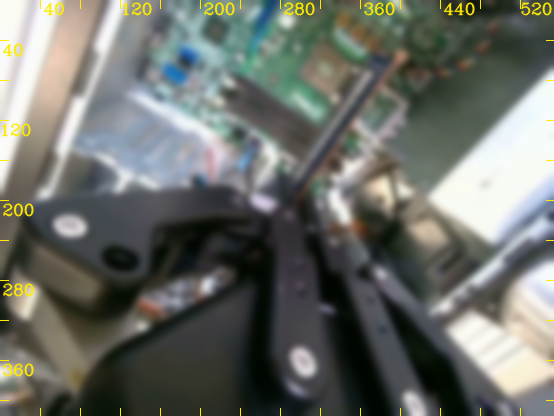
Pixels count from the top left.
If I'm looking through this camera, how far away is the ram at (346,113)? ~5.3 inches
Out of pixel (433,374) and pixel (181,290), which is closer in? Pixel (433,374)
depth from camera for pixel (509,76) ~9.6 inches
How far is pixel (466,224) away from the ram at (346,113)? ~7.3 inches
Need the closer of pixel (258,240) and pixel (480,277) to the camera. Pixel (258,240)
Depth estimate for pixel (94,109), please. ~11.6 inches
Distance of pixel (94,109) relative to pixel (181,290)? ~7.9 inches
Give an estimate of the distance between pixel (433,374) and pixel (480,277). ~9.0 inches
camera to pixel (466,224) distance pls ~10.4 inches
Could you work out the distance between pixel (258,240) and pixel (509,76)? ~9.6 inches
